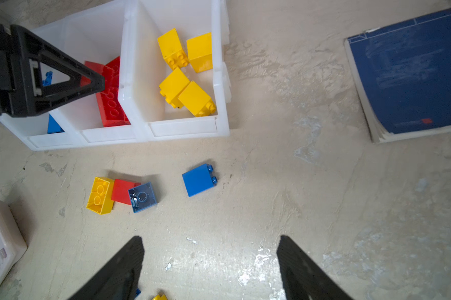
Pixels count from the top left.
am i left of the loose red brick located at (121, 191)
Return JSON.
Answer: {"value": false}
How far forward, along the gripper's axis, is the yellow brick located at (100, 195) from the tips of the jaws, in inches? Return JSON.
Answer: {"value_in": 6.1}
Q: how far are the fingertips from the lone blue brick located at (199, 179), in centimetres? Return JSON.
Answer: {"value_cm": 14.3}
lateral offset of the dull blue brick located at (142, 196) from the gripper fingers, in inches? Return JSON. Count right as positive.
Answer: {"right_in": -3.8}
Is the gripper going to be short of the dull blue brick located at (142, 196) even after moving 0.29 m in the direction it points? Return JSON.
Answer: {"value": false}
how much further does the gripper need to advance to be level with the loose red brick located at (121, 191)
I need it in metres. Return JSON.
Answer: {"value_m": 0.151}
